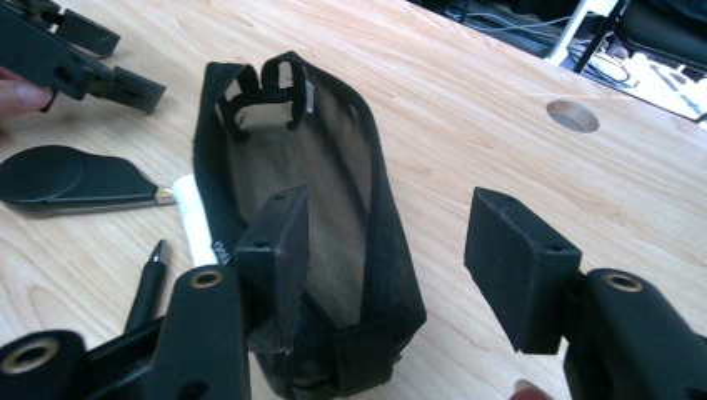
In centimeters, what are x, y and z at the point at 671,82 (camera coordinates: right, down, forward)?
(142.7, -52.9, 160.7)

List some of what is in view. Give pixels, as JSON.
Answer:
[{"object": "black mesh pouch", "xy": [345, 204]}]

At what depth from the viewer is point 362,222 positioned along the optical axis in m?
0.236

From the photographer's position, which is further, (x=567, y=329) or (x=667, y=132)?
(x=667, y=132)

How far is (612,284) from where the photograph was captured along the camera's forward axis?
0.221ft

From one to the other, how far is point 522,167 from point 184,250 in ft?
0.834

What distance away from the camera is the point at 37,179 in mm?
212

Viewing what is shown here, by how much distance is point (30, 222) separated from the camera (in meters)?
0.212

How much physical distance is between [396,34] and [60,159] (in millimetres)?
337

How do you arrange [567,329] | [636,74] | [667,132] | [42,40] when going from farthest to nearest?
[636,74] > [667,132] > [42,40] > [567,329]

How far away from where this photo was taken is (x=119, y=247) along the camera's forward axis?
0.208 meters

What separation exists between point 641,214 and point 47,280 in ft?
1.281

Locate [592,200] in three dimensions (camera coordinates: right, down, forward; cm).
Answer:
(18.4, 0.0, 27.4)

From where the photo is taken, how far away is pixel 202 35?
361mm

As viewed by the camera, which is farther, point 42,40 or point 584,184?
point 584,184

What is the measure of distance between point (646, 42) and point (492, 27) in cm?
87.6

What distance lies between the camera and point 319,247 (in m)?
0.222

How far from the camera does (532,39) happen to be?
5.879ft
